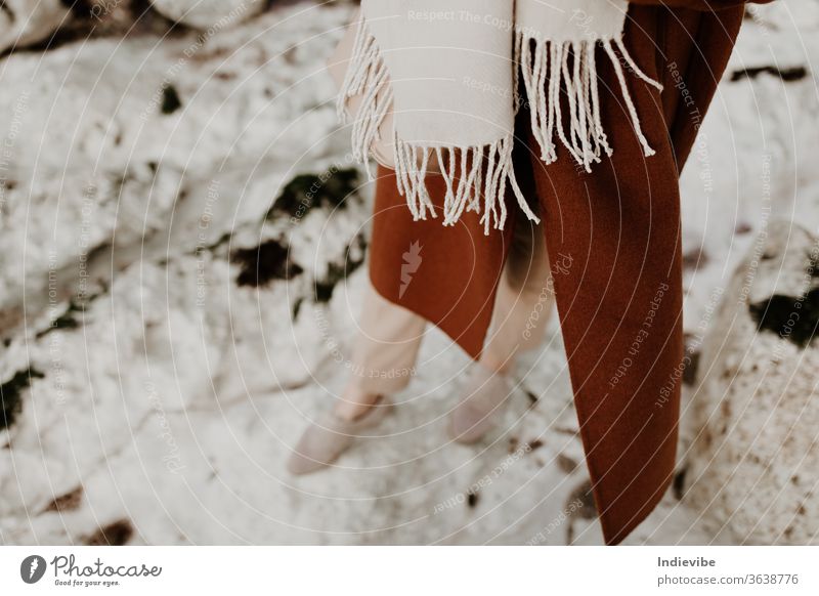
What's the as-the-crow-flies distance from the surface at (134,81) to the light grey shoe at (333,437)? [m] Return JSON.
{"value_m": 0.76}
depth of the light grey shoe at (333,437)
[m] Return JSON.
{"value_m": 1.42}
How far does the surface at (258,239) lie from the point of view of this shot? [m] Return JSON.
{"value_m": 1.52}
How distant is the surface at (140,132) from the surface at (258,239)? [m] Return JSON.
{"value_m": 0.30}
